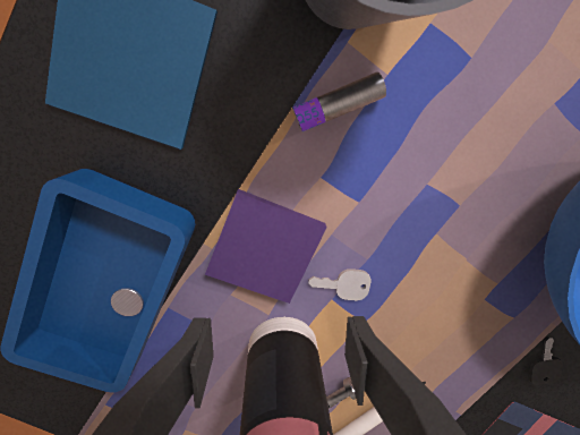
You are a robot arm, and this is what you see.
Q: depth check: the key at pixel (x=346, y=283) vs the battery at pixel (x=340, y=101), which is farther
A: The key.
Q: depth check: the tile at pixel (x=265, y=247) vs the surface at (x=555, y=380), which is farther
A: The surface at (x=555, y=380).
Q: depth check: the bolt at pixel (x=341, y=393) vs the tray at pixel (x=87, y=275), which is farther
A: The bolt.
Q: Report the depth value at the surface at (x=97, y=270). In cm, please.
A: 22 centimetres.
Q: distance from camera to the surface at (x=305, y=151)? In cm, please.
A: 20 centimetres.
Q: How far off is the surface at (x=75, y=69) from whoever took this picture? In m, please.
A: 0.18 metres.
